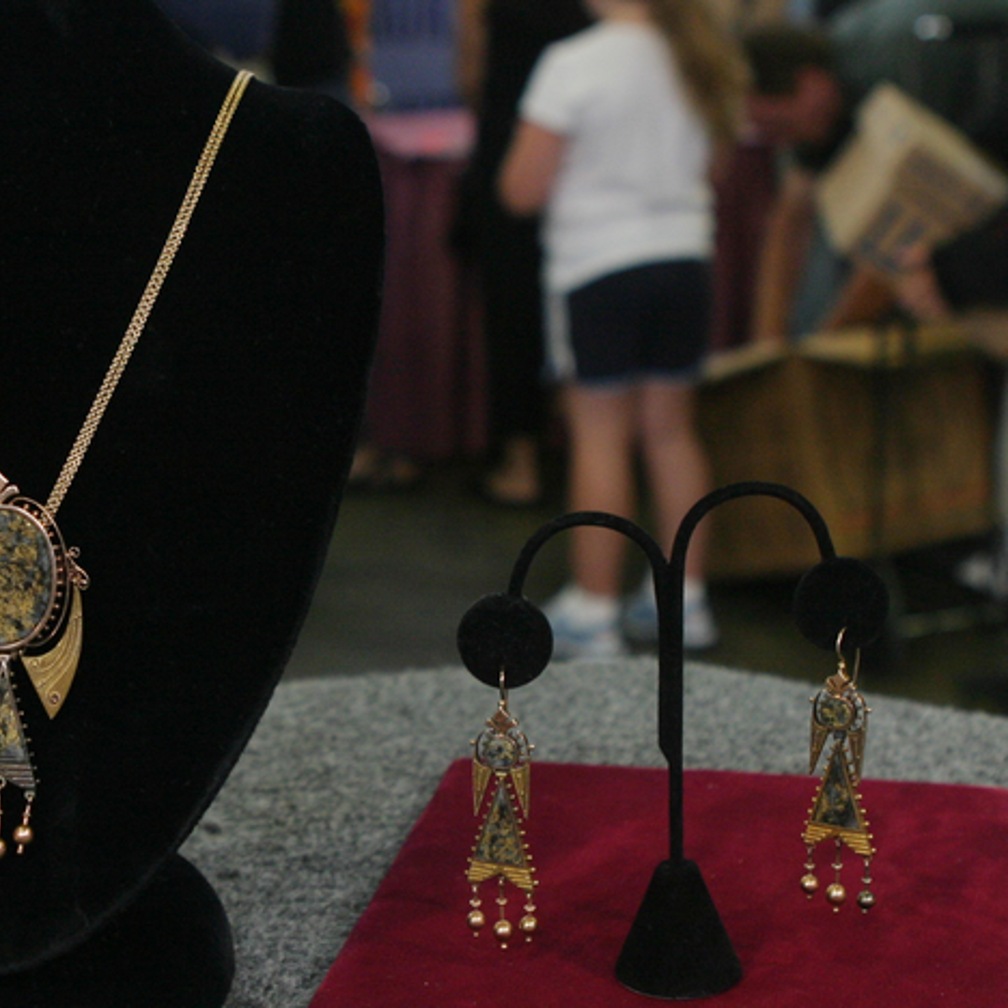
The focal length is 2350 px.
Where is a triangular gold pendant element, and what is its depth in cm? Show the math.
Pixel: (59, 658)
Edge pixels: (44, 707), (78, 586)
Size in the image = √((78 − 44)² + (707 − 586)²) = 126 px
Real size ≈ 3.7 cm
Depth = focal length × real size / size in the image = 2350 × 3.7 / 126 = 69.0 cm
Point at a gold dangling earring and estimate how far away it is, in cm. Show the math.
Pixel: (838, 782)
Edge pixels: (838, 912), (843, 630)
Size in the image = √((843 − 838)² + (912 − 630)²) = 282 px
Real size ≈ 8.4 cm
Depth = focal length × real size / size in the image = 2350 × 8.4 / 282 = 70.0 cm
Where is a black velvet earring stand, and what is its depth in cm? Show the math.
Pixel: (677, 884)
Edge pixels: (655, 996), (707, 496)
Size in the image = √((707 − 655)² + (996 − 496)²) = 503 px
Real size ≈ 14.6 cm
Depth = focal length × real size / size in the image = 2350 × 14.6 / 503 = 68.2 cm
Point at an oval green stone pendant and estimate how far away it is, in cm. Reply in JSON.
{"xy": [1, 571], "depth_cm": 69.3}
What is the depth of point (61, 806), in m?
0.701
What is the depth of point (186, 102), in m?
0.725
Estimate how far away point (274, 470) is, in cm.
69.9
